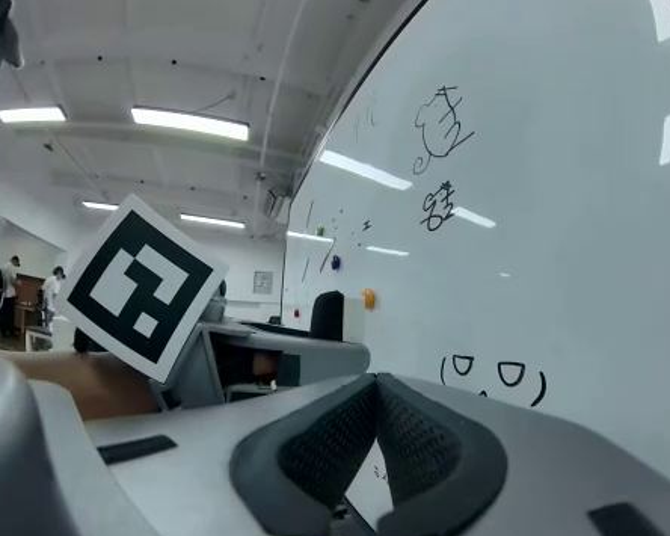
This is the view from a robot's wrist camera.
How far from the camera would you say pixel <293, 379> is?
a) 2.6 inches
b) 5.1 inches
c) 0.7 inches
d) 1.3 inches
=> b)
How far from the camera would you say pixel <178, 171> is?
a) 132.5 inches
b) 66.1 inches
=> a)
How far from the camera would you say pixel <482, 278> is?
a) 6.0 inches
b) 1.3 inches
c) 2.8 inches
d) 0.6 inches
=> a)
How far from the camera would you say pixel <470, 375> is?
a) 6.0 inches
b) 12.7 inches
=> a)
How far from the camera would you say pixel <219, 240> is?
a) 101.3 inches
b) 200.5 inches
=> b)
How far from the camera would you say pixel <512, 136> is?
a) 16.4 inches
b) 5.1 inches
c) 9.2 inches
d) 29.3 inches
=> b)
